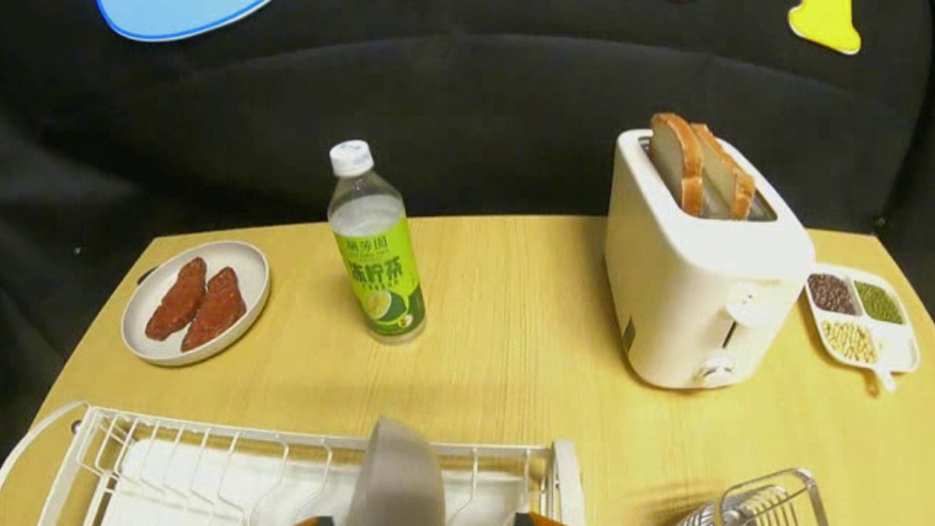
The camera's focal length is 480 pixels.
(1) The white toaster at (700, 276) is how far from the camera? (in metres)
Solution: Around 0.264 metres
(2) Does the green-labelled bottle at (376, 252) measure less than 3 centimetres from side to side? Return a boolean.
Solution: False
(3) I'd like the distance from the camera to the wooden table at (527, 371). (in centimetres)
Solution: Around 41.0 centimetres
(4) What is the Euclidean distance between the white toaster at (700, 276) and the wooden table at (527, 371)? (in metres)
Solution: Around 0.186 metres
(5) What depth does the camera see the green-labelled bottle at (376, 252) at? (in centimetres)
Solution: Around 35.5 centimetres
